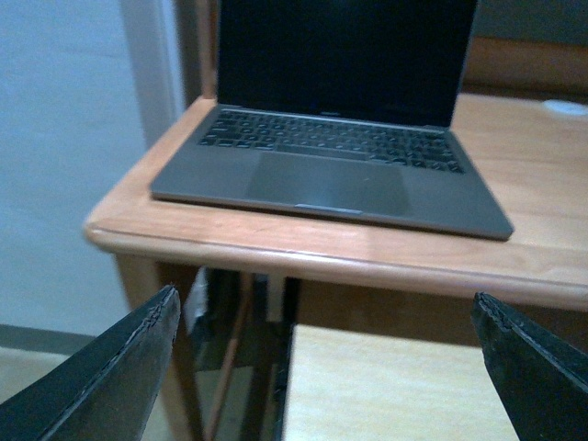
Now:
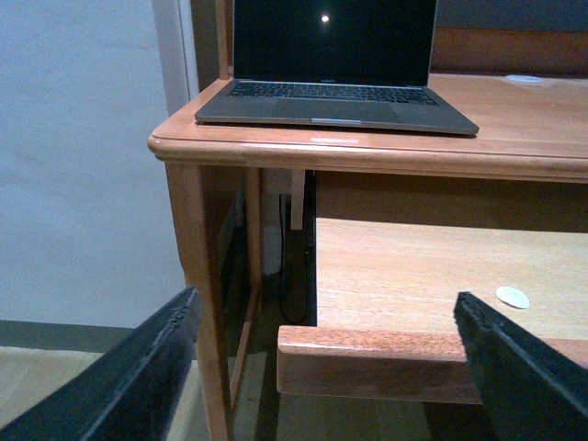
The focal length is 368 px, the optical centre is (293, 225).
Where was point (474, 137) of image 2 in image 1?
[507, 241]
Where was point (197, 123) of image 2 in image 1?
[152, 198]
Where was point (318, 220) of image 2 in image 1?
[298, 329]
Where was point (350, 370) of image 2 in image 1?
out of view
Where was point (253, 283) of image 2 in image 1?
[243, 294]
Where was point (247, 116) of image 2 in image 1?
[215, 194]
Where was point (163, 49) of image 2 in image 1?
[135, 57]
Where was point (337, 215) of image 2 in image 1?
[323, 322]
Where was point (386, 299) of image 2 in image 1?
out of view
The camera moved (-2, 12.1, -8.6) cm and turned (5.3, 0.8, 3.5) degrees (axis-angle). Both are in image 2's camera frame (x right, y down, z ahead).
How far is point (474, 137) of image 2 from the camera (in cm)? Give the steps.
Same point in image 1: (507, 241)
Lens distortion: small
With the camera's turn undone = (507, 241) rotated by (-5.3, -0.8, -3.5) degrees = (503, 262)
Shift in y = 262 - 137 = 125 px
Pixels from centre = 262 - 225 = 37 px
Depth = (focal length × move down - pixels from centre × move ahead) / shift = (368 × 12.1 - 37 × (-8.6)) / 125 = (4452.8 - (-318.2)) / 125 = 4771 / 125 = 38.2 cm
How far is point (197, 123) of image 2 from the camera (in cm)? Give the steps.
Same point in image 1: (152, 198)
Lens distortion: small
With the camera's turn undone = (152, 198) rotated by (-5.3, -0.8, -3.5) degrees = (146, 241)
Shift in y = 241 - 123 = 118 px
Pixels from centre = 241 - 225 = 16 px
Depth = (focal length × move down - pixels from centre × move ahead) / shift = (368 × 12.1 - 16 × (-8.6)) / 118 = (4452.8 - (-137.6)) / 118 = 4590.4 / 118 = 38.9 cm
